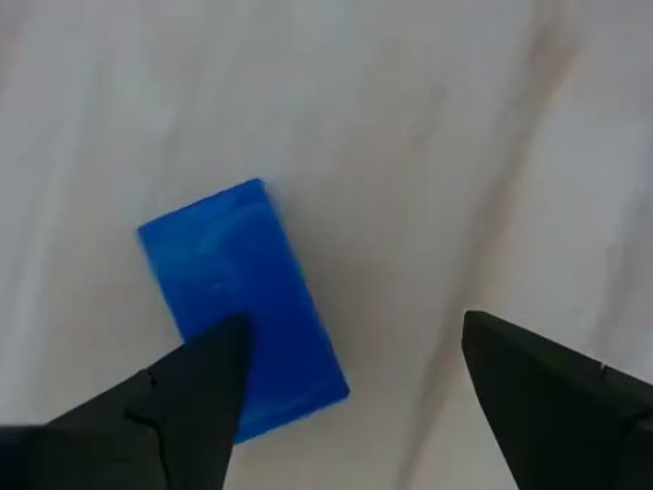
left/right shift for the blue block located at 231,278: 30 mm to the left.
